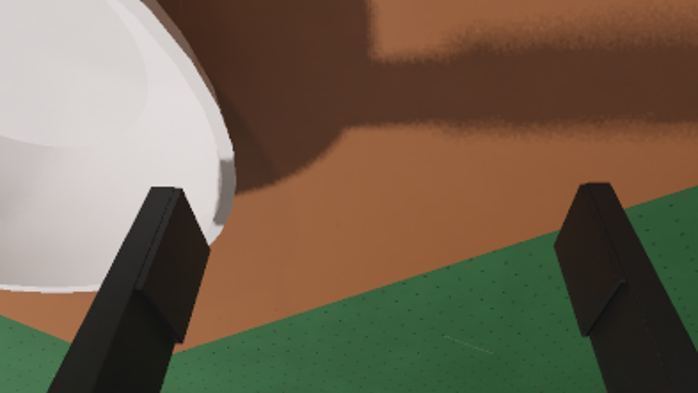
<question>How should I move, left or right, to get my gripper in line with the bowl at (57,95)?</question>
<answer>Left.</answer>
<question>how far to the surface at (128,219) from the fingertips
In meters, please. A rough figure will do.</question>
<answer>Approximately 0.08 meters.</answer>
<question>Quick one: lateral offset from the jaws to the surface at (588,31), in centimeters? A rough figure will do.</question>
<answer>Right: 5 centimeters.</answer>
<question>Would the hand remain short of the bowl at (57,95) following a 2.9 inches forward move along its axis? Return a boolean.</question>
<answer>False</answer>
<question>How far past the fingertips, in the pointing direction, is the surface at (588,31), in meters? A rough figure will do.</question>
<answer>Approximately 0.04 meters.</answer>
